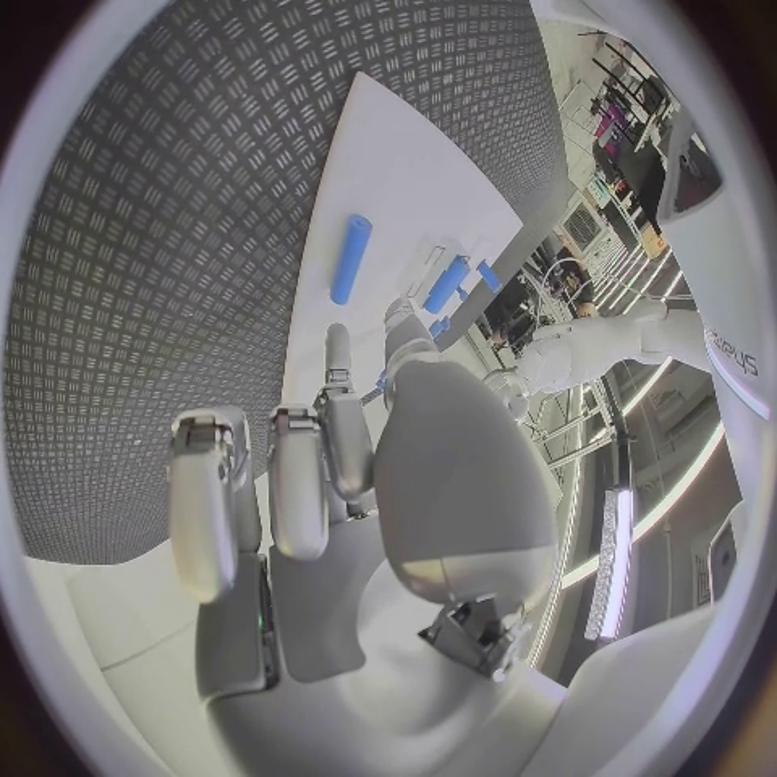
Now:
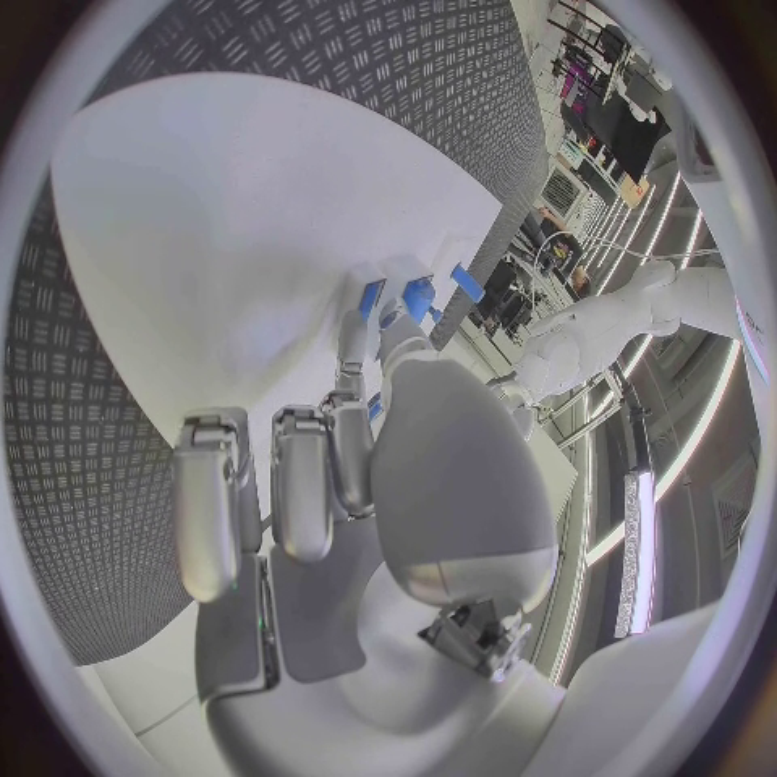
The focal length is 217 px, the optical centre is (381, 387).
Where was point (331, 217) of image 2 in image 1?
[429, 201]
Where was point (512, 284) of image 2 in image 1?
[523, 303]
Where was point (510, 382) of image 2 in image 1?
[511, 374]
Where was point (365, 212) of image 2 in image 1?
[443, 204]
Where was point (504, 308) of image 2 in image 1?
[512, 325]
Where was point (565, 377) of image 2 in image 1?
[558, 377]
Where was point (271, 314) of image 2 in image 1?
[385, 242]
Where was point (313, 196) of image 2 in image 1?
[426, 186]
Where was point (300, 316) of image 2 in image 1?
[395, 252]
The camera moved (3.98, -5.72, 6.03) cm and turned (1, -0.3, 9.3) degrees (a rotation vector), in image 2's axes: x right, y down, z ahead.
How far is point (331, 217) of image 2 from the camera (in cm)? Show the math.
Same point in image 1: (429, 201)
Lens distortion: too large to triangulate
Depth by eye: about 8.0 cm
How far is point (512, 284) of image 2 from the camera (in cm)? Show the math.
Same point in image 1: (523, 303)
Lens distortion: too large to triangulate
Depth by eye: about 150.9 cm
